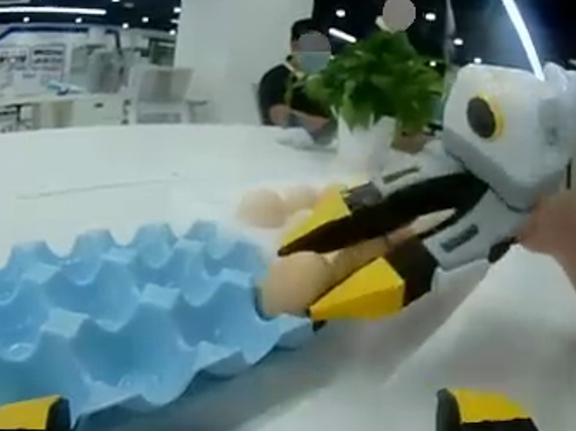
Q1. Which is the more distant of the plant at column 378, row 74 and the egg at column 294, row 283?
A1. plant

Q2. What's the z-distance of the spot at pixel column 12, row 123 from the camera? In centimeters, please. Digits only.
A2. 417.3

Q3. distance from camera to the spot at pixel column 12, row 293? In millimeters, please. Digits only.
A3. 145

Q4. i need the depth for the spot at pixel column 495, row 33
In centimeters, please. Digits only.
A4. 388.8

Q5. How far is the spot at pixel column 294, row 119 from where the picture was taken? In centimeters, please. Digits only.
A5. 107.2

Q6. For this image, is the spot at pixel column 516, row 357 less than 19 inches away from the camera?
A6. Yes

